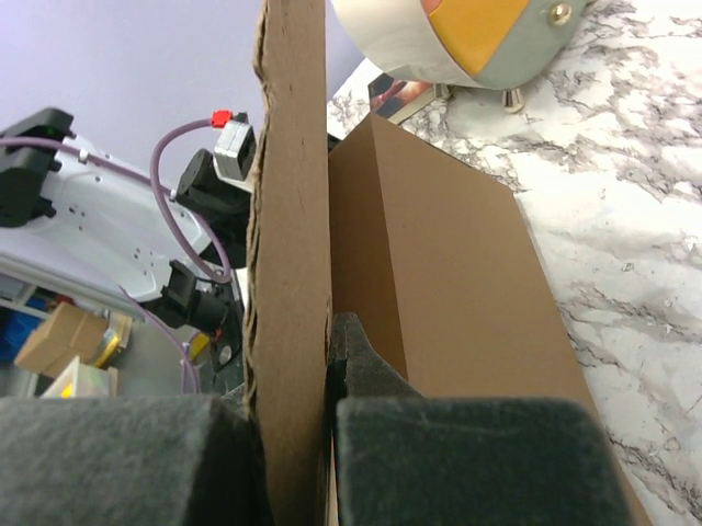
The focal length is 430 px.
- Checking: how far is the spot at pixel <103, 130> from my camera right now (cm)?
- 78.2 cm.
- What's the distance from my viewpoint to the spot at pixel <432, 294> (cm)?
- 24.4 cm.
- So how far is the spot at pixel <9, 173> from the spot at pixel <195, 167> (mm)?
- 172 mm.
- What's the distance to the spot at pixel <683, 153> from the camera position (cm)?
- 36.0 cm.
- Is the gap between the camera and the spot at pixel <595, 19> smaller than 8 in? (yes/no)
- No.
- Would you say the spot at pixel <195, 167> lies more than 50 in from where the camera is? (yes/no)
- No.
